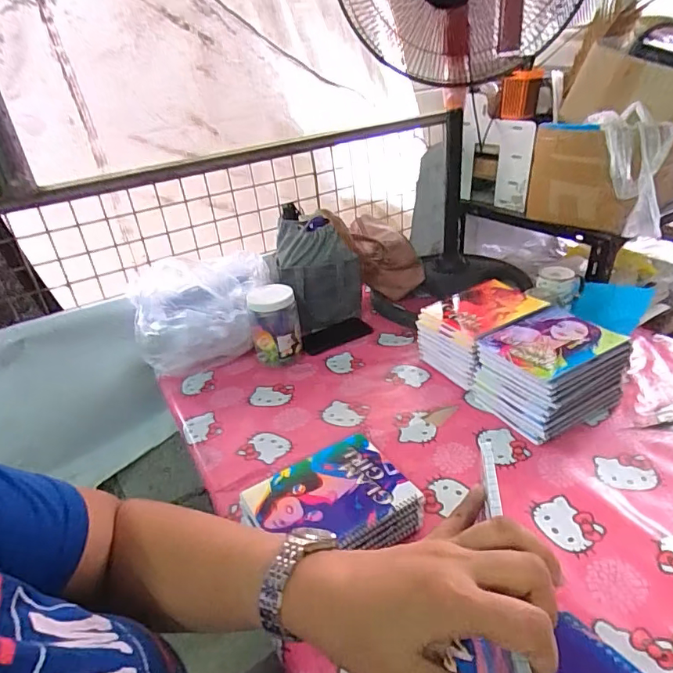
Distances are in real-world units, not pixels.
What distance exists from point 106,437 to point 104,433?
0.011 meters

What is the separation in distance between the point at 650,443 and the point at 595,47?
2.760 ft

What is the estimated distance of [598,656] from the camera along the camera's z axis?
1.160 feet

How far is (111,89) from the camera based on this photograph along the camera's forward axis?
1.077 m

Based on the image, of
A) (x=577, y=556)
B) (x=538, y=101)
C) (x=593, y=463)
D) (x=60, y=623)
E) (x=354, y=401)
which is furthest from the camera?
(x=538, y=101)

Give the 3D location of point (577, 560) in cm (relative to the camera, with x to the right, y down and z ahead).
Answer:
(29.6, 27.5, 59.1)

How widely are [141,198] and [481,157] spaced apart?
34.28 inches

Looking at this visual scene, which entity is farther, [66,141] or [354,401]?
[66,141]

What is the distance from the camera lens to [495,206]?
1262mm

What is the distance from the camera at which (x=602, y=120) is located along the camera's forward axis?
963 millimetres

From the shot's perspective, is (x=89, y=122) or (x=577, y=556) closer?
(x=577, y=556)

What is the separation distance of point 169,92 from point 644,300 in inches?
45.64

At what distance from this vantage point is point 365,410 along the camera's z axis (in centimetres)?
86.6

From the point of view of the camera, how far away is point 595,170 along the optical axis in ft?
3.268

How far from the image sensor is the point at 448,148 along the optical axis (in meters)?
1.269

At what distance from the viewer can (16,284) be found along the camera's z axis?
946 millimetres

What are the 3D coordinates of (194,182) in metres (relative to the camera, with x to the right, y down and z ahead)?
(-0.306, -0.331, 1.038)

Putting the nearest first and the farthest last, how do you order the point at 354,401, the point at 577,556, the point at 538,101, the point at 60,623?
1. the point at 60,623
2. the point at 577,556
3. the point at 354,401
4. the point at 538,101

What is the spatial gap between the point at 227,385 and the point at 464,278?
2.027 feet

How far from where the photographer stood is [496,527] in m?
0.270

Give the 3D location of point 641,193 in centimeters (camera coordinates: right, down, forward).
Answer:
(60.6, -28.4, 95.8)

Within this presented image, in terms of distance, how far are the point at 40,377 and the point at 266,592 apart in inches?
36.79

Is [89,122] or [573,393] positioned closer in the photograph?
[573,393]
